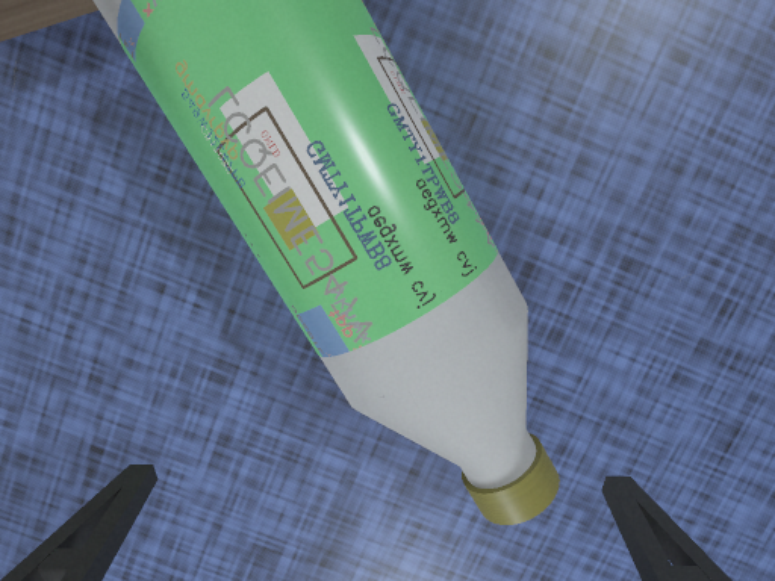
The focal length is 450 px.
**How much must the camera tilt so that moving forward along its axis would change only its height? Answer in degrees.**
10

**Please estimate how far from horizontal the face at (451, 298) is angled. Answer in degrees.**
23

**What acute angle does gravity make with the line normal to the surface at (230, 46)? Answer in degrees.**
6

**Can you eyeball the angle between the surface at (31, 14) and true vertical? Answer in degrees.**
0

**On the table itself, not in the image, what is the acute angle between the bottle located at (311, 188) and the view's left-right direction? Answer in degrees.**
60

